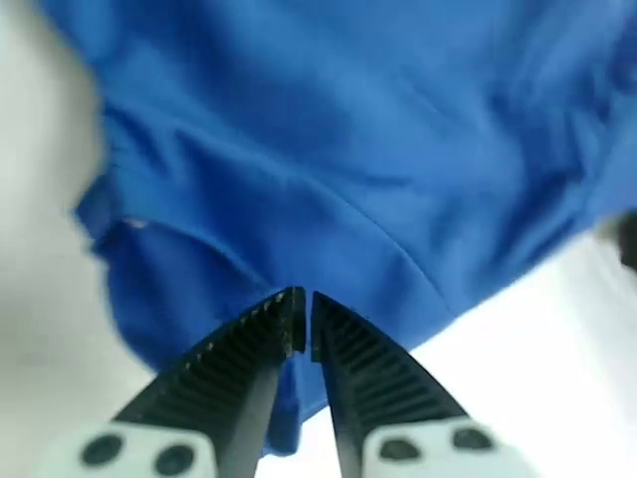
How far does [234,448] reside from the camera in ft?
0.266

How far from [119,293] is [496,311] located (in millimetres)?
136

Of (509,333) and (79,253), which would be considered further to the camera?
(509,333)

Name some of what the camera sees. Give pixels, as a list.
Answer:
- blue cloth (299, 129)

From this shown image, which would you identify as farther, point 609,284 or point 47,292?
point 609,284

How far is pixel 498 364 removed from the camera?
17.9 centimetres

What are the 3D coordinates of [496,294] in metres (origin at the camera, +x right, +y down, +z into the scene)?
(0.064, 0.021, 0.171)

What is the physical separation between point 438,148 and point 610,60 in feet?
0.234

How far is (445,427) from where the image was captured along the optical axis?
78 mm

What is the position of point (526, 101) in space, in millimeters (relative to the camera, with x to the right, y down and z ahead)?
(70, -49, 160)

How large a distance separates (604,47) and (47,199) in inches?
7.77

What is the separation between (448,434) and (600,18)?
0.521 ft

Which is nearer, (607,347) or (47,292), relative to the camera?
(47,292)

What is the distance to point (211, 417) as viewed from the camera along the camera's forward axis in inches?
3.28

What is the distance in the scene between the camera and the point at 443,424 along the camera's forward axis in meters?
0.078

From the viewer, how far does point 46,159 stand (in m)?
0.141

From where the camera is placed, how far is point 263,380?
0.101 m

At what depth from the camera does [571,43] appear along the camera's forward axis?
15.9 centimetres
